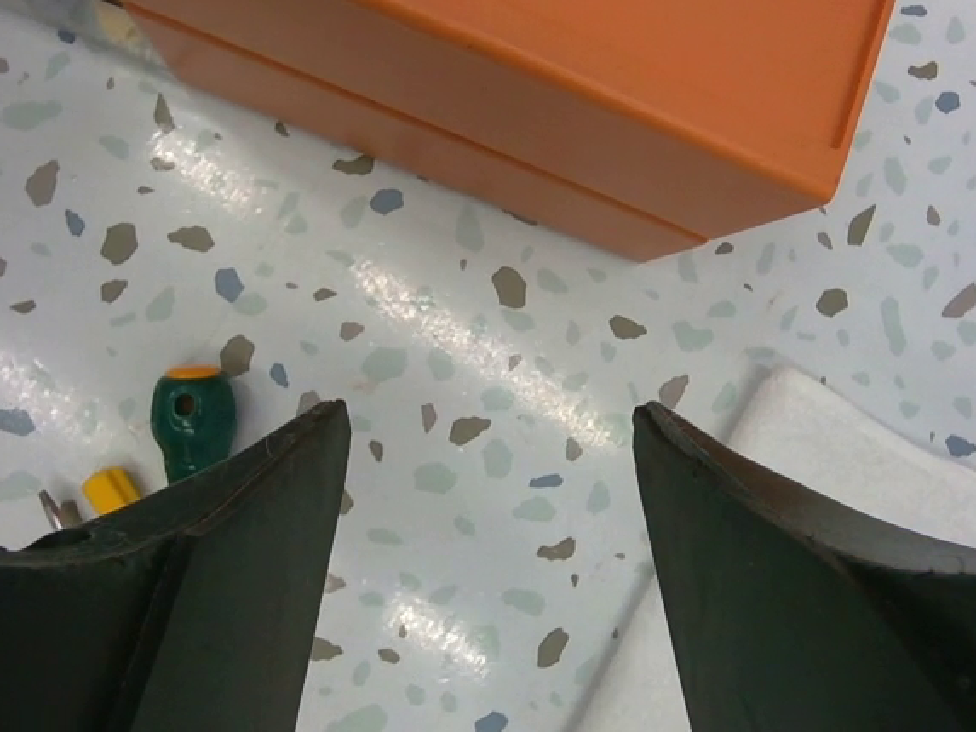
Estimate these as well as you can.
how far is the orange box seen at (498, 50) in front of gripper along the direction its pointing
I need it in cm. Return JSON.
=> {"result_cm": 8.8}
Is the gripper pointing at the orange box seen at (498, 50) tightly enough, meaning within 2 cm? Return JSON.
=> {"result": false}
